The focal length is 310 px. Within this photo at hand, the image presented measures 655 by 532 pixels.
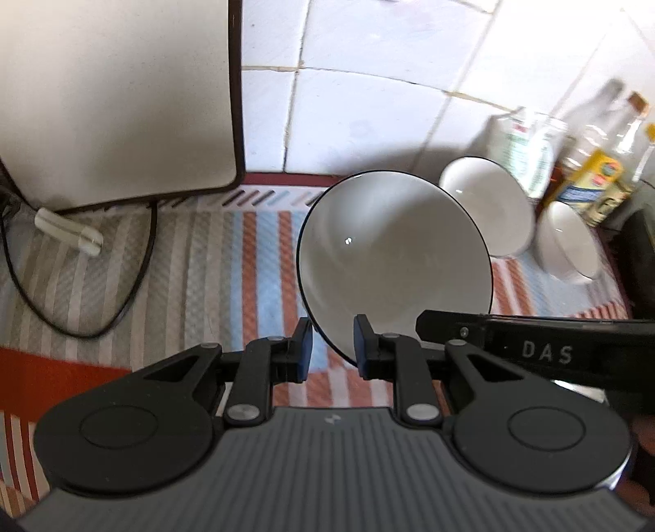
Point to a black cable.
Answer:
[142,270]

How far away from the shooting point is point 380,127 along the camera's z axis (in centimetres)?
28.9

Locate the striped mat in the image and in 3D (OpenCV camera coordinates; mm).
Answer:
(204, 266), at (-113, 11, 256)

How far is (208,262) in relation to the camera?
25.9cm

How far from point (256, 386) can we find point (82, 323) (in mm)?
245

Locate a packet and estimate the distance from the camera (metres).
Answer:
(532, 151), 0.296 metres

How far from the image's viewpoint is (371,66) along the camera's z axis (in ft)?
0.735

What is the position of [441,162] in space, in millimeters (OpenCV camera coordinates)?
(133, -111, 343)

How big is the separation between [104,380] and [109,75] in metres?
0.242

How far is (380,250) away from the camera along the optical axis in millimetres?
178

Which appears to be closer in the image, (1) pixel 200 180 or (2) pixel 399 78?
(2) pixel 399 78

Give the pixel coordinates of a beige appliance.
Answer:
(114,98)

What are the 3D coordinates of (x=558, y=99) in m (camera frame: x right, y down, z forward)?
(0.263, -0.179, 0.246)

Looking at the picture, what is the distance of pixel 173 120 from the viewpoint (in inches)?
8.10

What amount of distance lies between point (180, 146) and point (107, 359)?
19.4cm

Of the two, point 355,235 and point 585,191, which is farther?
point 585,191

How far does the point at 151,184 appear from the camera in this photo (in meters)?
0.255

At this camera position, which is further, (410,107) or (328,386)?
(410,107)

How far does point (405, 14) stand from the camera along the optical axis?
0.585 ft

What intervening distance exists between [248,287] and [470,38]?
0.295 meters

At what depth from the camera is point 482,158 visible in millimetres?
302
